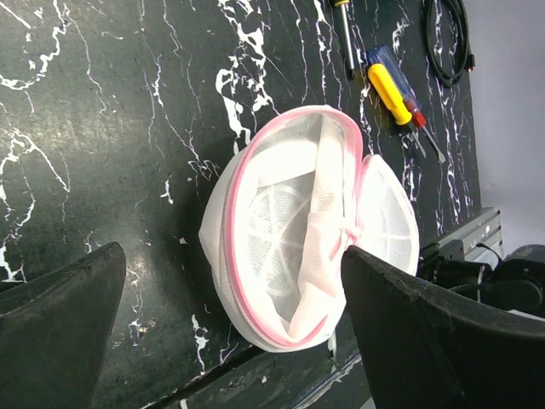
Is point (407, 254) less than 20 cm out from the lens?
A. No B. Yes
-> A.
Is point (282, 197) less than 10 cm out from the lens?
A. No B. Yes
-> A.
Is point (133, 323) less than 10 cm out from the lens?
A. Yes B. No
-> B.
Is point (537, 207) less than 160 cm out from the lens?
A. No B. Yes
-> B.
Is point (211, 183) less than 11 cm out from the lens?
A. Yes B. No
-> B.
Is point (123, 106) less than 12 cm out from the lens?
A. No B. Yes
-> A.
